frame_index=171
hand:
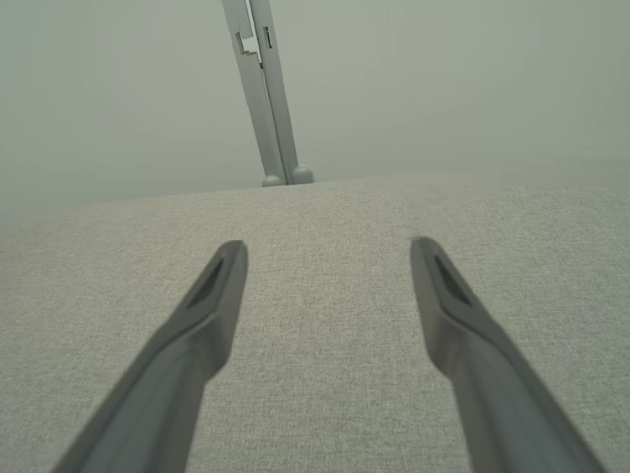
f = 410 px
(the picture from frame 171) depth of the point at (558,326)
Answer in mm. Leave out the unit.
250
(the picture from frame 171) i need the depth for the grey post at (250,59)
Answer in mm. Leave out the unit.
663
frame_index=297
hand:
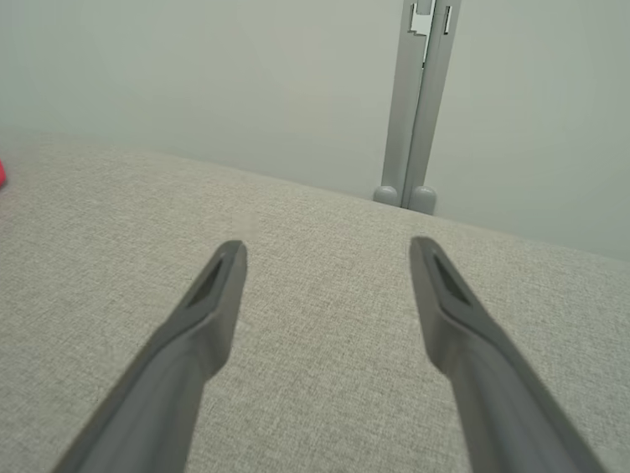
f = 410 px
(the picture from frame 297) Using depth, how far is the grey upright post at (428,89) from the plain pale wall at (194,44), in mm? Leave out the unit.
361
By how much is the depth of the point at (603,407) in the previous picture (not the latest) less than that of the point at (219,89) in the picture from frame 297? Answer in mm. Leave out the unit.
444
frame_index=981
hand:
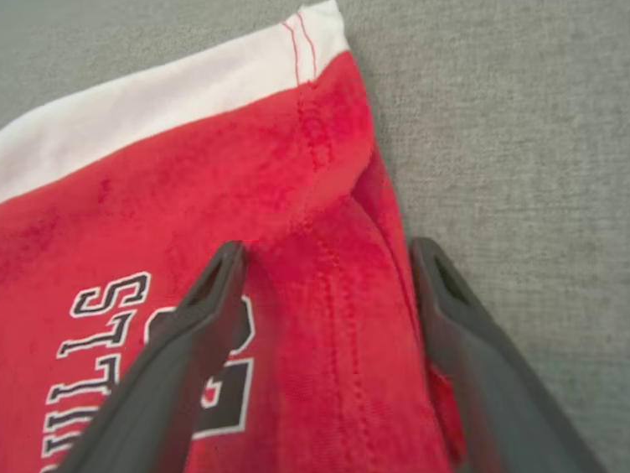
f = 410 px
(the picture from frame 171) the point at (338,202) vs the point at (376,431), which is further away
point at (338,202)
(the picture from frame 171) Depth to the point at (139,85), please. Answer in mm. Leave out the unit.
690
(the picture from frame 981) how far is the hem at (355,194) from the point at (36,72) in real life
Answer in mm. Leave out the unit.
199
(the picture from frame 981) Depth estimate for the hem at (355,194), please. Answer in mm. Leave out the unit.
108
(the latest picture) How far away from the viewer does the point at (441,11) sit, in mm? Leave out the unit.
124
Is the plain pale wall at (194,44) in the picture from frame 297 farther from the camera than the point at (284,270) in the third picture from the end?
yep
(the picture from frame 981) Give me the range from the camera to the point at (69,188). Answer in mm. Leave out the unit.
138
